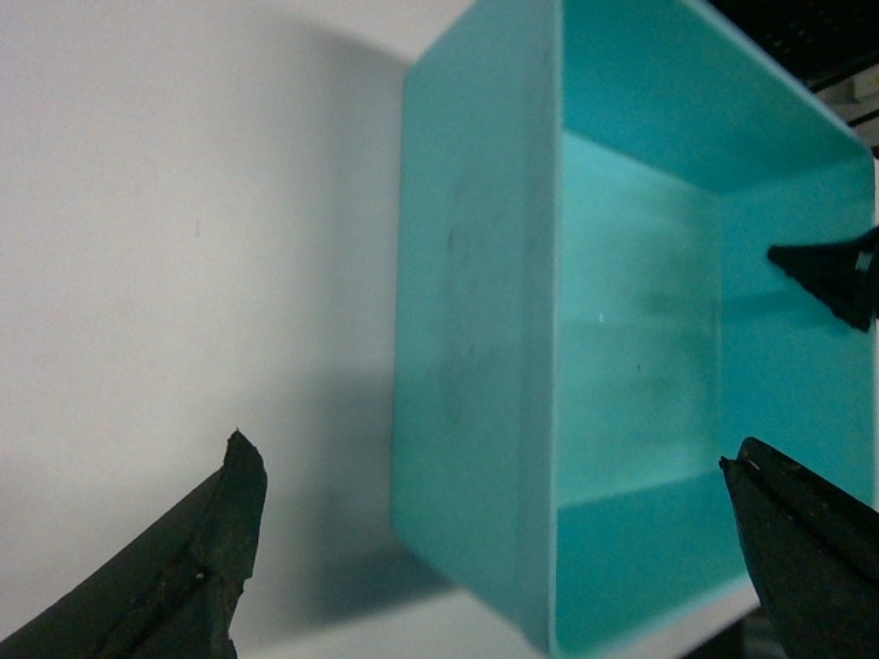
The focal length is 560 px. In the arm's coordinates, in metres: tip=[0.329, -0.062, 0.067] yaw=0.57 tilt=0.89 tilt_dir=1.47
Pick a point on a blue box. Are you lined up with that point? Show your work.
Blue box: at (611, 157)
Spot straight below the gripper: (260, 442)
Gap right in the picture ≈ 0.209 m
Gap up in the picture ≈ 0.162 m
Picture right, in the arm's axes = (cos(yaw), sin(yaw)) = (cos(0.57), sin(0.57)) = (0.842, 0.540)
Picture up, in the arm's axes = (-sin(yaw), cos(yaw)) = (-0.540, 0.842)
Move = gap right · picture right + gap up · picture up = 0.209 · (0.842, 0.540) + 0.162 · (-0.540, 0.842) = (0.088, 0.249) m
Target = tip + move = (0.329, -0.062) + (0.088, 0.249) = (0.417, 0.187) m
Distance to move = √(0.088² + 0.249²) = 0.264 m
Lined up (within 0.02 m)? 0.264 ≥ 0.02, so no
